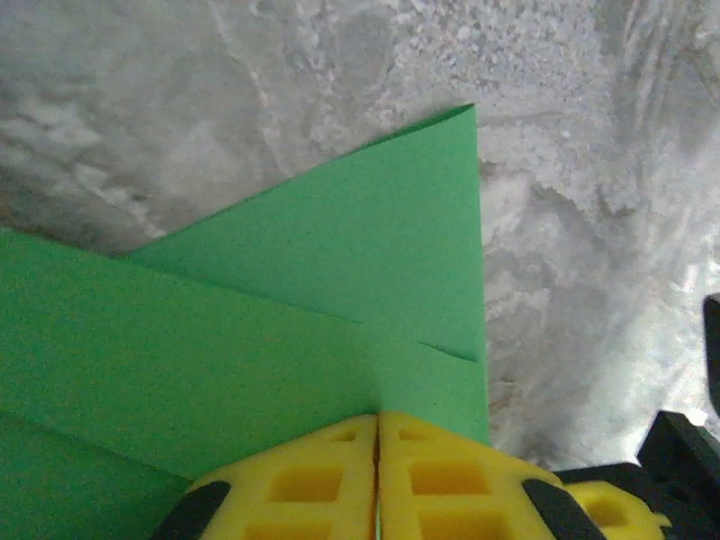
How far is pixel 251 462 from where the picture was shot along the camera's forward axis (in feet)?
0.23

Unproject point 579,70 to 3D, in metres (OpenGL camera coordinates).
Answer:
(0.052, 0.049, -0.107)

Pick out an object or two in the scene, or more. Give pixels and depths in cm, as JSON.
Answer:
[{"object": "paper", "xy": [338, 282], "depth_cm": 7.4}]

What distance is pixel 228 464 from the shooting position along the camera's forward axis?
2.69 inches

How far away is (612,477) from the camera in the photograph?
0.14 metres

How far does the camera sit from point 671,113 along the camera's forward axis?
0.519 feet

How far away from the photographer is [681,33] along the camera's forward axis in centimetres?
14.2

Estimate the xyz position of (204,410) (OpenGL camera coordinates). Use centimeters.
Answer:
(-2.3, -2.0, -6.2)

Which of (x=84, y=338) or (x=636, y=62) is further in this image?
(x=636, y=62)

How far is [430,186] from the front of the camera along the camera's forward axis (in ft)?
0.27

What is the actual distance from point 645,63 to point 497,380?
104 millimetres

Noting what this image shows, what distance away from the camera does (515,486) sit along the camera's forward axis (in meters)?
0.06

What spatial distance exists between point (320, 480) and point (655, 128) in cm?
16.0

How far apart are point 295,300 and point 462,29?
0.06 m

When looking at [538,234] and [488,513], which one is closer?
[488,513]

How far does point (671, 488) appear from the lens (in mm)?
133

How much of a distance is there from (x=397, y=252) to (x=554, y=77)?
2.30 inches
